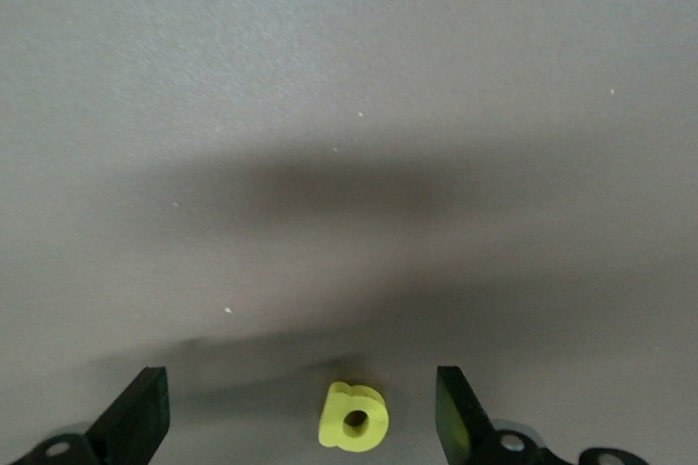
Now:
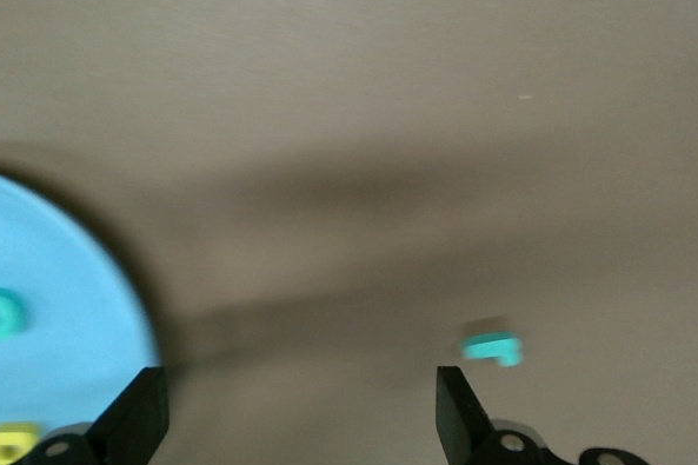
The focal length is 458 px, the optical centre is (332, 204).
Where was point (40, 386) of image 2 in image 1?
out of view
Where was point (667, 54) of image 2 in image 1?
[406, 262]
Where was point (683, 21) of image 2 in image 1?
[420, 226]
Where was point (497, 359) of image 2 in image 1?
out of view
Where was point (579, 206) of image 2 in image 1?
[314, 432]
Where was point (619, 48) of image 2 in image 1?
[345, 255]
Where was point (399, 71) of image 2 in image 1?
[69, 281]
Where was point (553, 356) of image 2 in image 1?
out of view
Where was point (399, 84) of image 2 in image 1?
[71, 295]
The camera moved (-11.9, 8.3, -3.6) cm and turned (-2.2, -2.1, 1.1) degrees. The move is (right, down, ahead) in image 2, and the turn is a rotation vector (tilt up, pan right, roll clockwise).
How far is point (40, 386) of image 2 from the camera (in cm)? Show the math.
Same point in image 1: out of view, so can't triangulate
Estimated depth ~ 22.7 cm
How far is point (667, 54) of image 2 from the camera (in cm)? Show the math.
Same point in image 1: (406, 262)
Lens distortion: small
Without the rotation = (406, 262) rotated by (2.2, 2.1, -1.1) degrees = (424, 243)
Disparity in x = 424 - 667 = -243 px
Pixels from centre = 424 - 332 = 92 px
Depth = (focal length * move right - pixels from centre * move ahead) / disparity = (458 * (-11.9) - 92 * (-3.6)) / (-243) = (-5450.2 - (-331.2)) / (-243) = -5119 / (-243) = 21.1 cm
